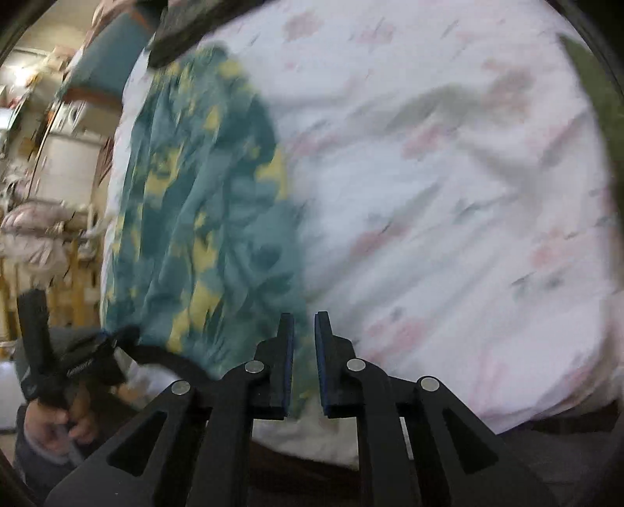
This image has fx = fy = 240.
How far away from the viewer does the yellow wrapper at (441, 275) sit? no yellow wrapper in this image
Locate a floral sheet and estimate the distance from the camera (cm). (449, 195), 12.8cm
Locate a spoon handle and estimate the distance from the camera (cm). not in view
